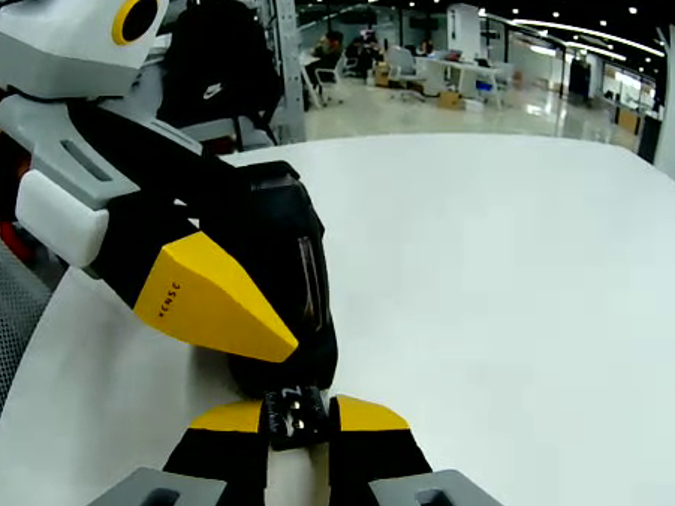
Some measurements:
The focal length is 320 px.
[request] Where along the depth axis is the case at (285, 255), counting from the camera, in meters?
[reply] ~0.116 m
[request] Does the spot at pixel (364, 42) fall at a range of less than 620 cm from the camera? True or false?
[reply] True
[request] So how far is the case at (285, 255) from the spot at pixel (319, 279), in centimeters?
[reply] ~1.6 cm
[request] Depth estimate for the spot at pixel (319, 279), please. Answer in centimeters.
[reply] ~11.9 cm
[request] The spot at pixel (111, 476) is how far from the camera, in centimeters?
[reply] ~8.2 cm
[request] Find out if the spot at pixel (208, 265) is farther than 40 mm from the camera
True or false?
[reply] True
